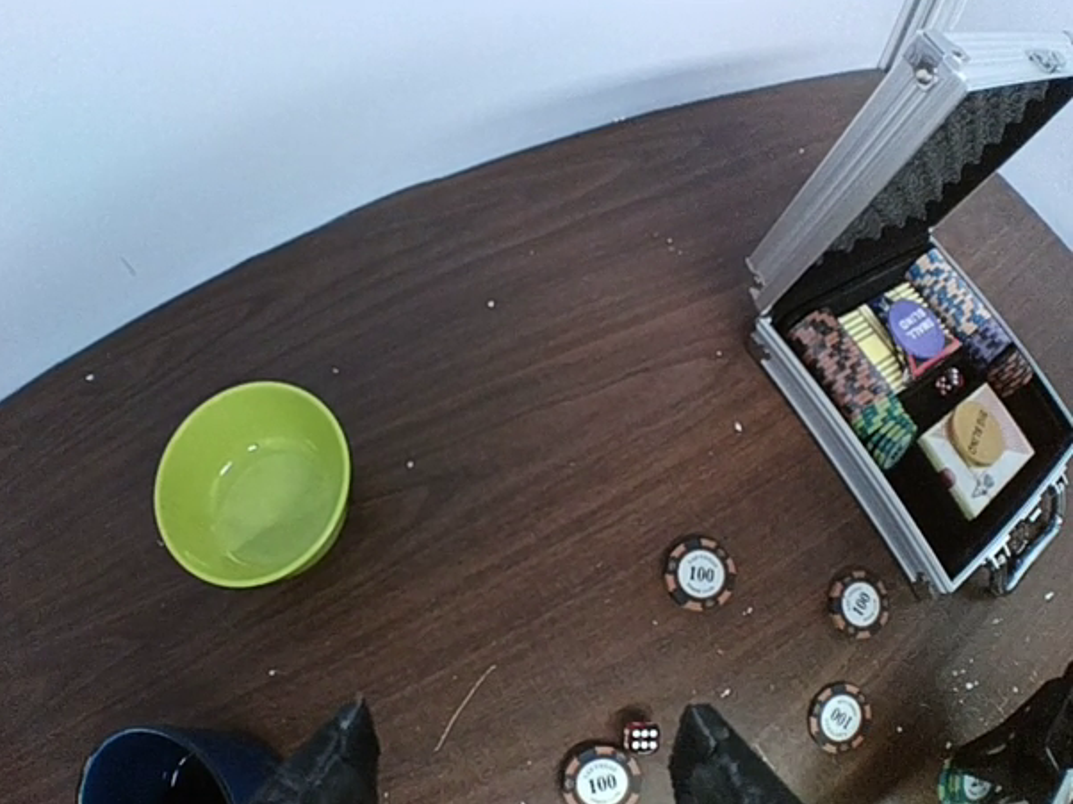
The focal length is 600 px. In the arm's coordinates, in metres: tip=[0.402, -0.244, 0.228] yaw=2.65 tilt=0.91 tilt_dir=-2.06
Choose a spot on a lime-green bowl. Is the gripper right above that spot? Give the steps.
Lime-green bowl: at (253, 484)
Where the gripper would land: (524, 726)
Error right in the image ≈ -0.158 m
Error up in the image ≈ 0.126 m
Image right, in the arm's axes = (cos(yaw), sin(yaw)) = (cos(2.65), sin(2.65)) = (-0.882, 0.472)
Image up, in the arm's axes = (-sin(yaw), cos(yaw)) = (-0.472, -0.882)
Move = error right * image right + error up * image up = -0.158 * (-0.882, 0.472) + 0.126 * (-0.472, -0.882) = (0.080, -0.186) m
Goal = tip + move = (0.402, -0.244) + (0.080, -0.186) = (0.482, -0.430) m
Distance to move = sqrt(0.080^2 + (-0.186)^2) = 0.202 m
Lined up (within 0.02 m)? 0.202 >= 0.02, so no
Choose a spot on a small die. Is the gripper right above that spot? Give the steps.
Small die: at (640, 737)
Where the gripper would land: (524, 726)
Error right in the image ≈ 0.060 m
Error up in the image ≈ -0.006 m
Image right, in the arm's axes = (cos(yaw), sin(yaw)) = (cos(2.65), sin(2.65)) = (-0.882, 0.472)
Image up, in the arm's axes = (-sin(yaw), cos(yaw)) = (-0.472, -0.882)
Move = error right * image right + error up * image up = 0.060 * (-0.882, 0.472) + (-0.006) * (-0.472, -0.882) = (-0.050, 0.034) m
Goal = tip + move = (0.402, -0.244) + (-0.050, 0.034) = (0.352, -0.210) m
Distance to move = sqrt((-0.050)^2 + 0.034^2) = 0.060 m
Lined up (within 0.02 m)? 0.060 >= 0.02, so no
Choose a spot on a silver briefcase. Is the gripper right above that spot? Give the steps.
Silver briefcase: at (856, 191)
Where the gripper would land: (524, 726)
Error right in the image ≈ 0.156 m
Error up in the image ≈ 0.214 m
Image right, in the arm's axes = (cos(yaw), sin(yaw)) = (cos(2.65), sin(2.65)) = (-0.882, 0.472)
Image up, in the arm's axes = (-sin(yaw), cos(yaw)) = (-0.472, -0.882)
Move = error right * image right + error up * image up = 0.156 * (-0.882, 0.472) + 0.214 * (-0.472, -0.882) = (-0.239, -0.115) m
Goal = tip + move = (0.402, -0.244) + (-0.239, -0.115) = (0.163, -0.359) m
Distance to move = sqrt((-0.239)^2 + (-0.115)^2) = 0.265 m
Lined up (within 0.02 m)? 0.265 >= 0.02, so no
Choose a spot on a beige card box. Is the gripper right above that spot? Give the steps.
Beige card box: at (974, 448)
Where the gripper would land: (524, 726)
Error right in the image ≈ 0.294 m
Error up in the image ≈ 0.142 m
Image right, in the arm's axes = (cos(yaw), sin(yaw)) = (cos(2.65), sin(2.65)) = (-0.882, 0.472)
Image up, in the arm's axes = (-sin(yaw), cos(yaw)) = (-0.472, -0.882)
Move = error right * image right + error up * image up = 0.294 * (-0.882, 0.472) + 0.142 * (-0.472, -0.882) = (-0.326, 0.014) m
Goal = tip + move = (0.402, -0.244) + (-0.326, 0.014) = (0.076, -0.230) m
Distance to move = sqrt((-0.326)^2 + 0.014^2) = 0.326 m
Lined up (within 0.02 m)? 0.326 >= 0.02, so no
